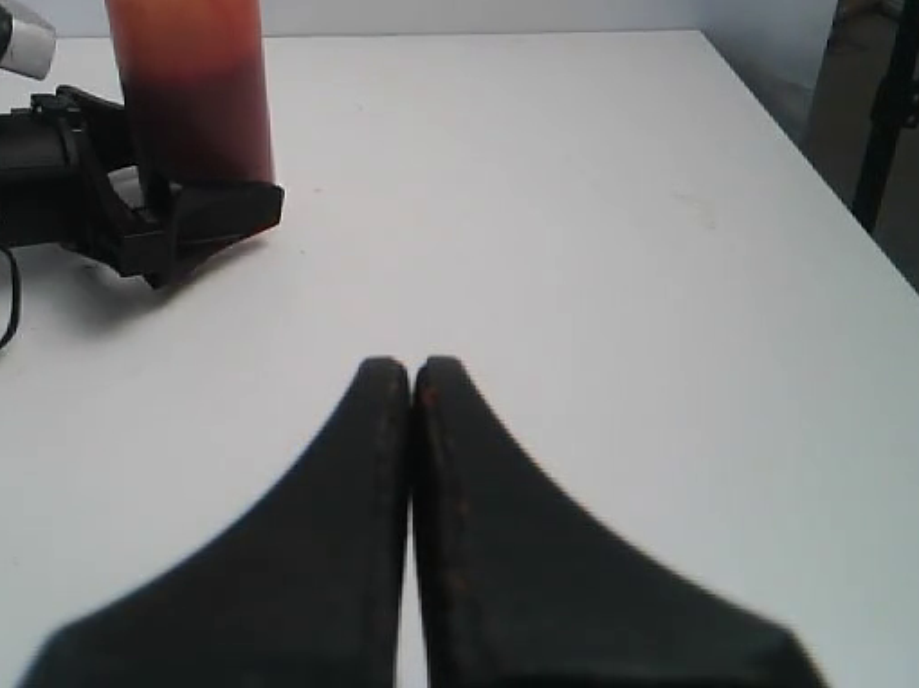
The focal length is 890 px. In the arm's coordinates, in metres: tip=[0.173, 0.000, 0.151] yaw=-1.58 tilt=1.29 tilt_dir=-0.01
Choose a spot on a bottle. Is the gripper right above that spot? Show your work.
Bottle: at (186, 40)
Going straight down, the gripper lands: below the image
Error right in the image ≈ -0.100 m
Error up in the image ≈ 0.320 m
Image right, in the arm's axes = (cos(yaw), sin(yaw)) = (cos(-1.58), sin(-1.58)) = (-0.009, -1.000)
Image up, in the arm's axes = (-sin(yaw), cos(yaw)) = (1.000, -0.009)
Move = error right * image right + error up * image up = -0.100 * (-0.009, -1.000) + 0.320 * (1.000, -0.009) = (0.321, 0.097) m
New position = tip + move = (0.173, 0.000) + (0.321, 0.097) = (0.494, 0.097) m
Distance to move = sqrt(0.321^2 + 0.097^2) = 0.335 m
Lined up (within 0.02 m)? 0.335 >= 0.02, so no
